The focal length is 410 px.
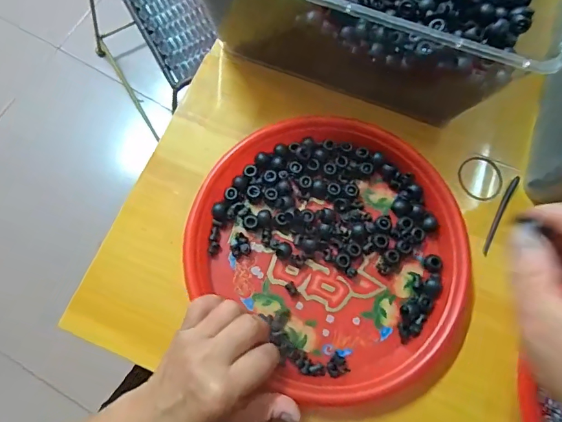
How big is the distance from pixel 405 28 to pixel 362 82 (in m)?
0.083

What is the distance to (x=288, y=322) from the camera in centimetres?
36.1

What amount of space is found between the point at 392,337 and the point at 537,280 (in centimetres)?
16.5

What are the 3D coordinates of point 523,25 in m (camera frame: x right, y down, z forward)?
(0.193, -0.147, 0.318)

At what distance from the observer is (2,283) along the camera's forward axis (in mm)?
1245

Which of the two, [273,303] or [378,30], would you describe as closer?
[378,30]

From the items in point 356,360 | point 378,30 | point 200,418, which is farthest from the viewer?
point 356,360

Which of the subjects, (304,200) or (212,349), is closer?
(212,349)

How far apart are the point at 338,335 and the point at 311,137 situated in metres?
0.180

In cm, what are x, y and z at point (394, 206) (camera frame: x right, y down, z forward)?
(10.6, -0.4, 38.3)

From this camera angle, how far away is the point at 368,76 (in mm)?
345

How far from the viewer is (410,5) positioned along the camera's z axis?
1.074 ft

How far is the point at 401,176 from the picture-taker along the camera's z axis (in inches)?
14.92

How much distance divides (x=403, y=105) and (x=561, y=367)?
0.754 feet

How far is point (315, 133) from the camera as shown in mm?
388

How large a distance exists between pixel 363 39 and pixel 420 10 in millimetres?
50

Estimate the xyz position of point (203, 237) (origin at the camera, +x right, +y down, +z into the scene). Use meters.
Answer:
(-0.068, 0.023, 0.360)

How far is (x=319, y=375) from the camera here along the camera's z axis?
350mm

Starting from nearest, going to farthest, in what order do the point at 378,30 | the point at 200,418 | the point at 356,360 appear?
the point at 200,418 → the point at 378,30 → the point at 356,360

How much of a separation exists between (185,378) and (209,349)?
2.4cm

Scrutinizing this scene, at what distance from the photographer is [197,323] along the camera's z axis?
0.311 metres

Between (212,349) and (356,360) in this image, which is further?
(356,360)

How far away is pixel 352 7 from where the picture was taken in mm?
272
